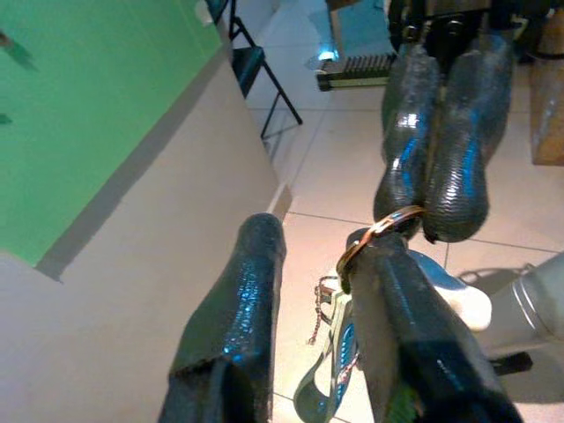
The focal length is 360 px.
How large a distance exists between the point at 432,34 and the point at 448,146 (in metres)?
0.061

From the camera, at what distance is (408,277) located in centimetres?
7.3

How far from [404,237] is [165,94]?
68.4 cm

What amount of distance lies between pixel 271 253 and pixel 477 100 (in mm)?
84

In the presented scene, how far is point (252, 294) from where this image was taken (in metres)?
0.067

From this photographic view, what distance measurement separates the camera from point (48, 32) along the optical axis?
480 millimetres

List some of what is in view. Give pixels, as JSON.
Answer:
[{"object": "keys", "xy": [352, 345]}]

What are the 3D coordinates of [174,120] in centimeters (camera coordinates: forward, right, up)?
(74.9, -23.8, 20.0)

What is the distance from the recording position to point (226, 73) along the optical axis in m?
0.891

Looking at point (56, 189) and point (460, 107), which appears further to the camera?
point (56, 189)

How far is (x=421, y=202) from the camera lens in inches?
4.05

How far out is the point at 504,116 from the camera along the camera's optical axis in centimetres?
11.6

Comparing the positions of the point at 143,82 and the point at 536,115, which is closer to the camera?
the point at 143,82

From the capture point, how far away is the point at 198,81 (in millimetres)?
802

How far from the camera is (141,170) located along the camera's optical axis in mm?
685

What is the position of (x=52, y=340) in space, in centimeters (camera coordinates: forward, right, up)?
(56.5, -37.8, -20.4)

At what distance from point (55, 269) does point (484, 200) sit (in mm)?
628

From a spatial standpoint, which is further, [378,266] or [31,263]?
[31,263]
